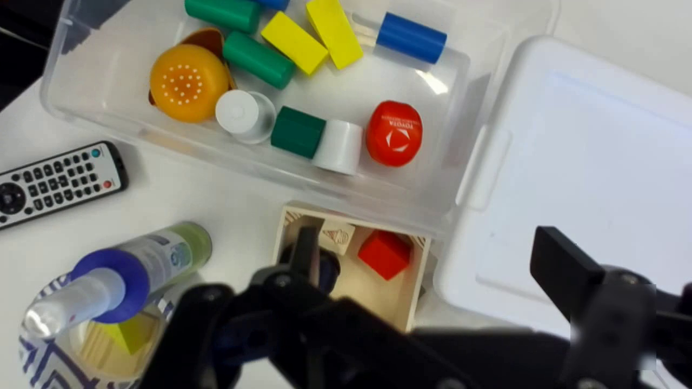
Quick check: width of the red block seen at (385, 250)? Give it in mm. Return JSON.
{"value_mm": 46}
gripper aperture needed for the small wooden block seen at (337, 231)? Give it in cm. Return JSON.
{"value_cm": 3.1}
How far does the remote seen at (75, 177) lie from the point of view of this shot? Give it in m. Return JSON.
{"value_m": 0.374}
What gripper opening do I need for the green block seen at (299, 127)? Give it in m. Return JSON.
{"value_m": 0.042}
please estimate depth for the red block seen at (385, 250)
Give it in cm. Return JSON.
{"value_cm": 37.3}
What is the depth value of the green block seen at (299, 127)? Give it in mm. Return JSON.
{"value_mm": 354}
